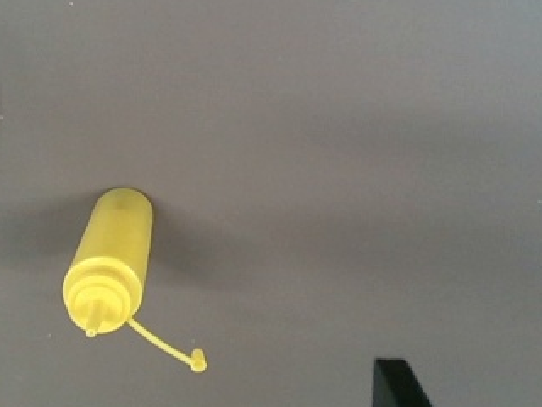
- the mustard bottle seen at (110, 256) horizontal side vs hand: Left
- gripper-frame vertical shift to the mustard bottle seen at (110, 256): Down by 41 millimeters
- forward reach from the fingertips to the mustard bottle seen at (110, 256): 229 millimeters
